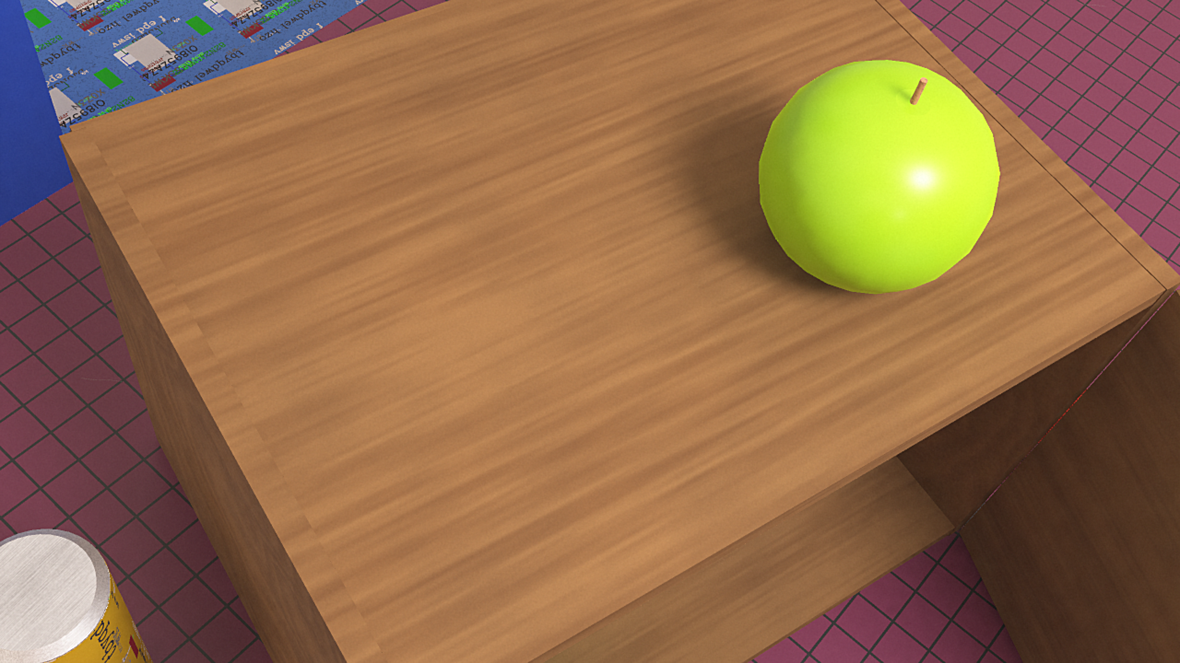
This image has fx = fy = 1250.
(1) Camera distance of the point at (x=501, y=7), in cm? Round it. Write numbers in words.
Solution: fifty-two centimetres
(2) How far is the point at (x=1015, y=527) from where the picture was taken, in cm? Round it. Write numbers in words.
Solution: sixty-two centimetres
(3) Would you say the point at (x=872, y=122) sits under 32 centimetres away from the camera?
Solution: no
(4) Q: distance between the point at (x=112, y=572) and the point at (x=1015, y=527), in cm? Round it. Write numbers in words.
Solution: forty-four centimetres
(5) Who's farther from the camera here, the point at (x=468, y=142) or the point at (x=275, y=654)?
Solution: the point at (x=275, y=654)
(6) Need depth of the point at (x=923, y=473) from the camera. Answer in cm. Round it. Write numbers in words.
Solution: sixty-seven centimetres
